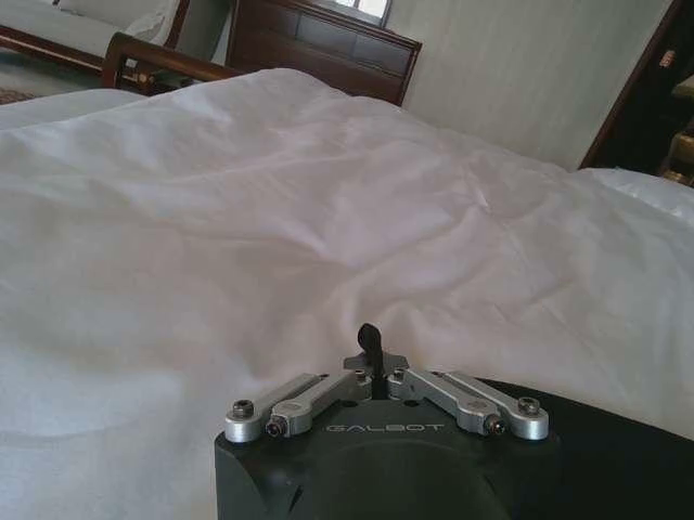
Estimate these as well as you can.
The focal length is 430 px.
depth reading for the spot at pixel (348, 40): 263 centimetres
the spot at pixel (242, 220) distance from viewpoint: 33 centimetres
distance from camera to the spot at pixel (560, 223): 66 centimetres
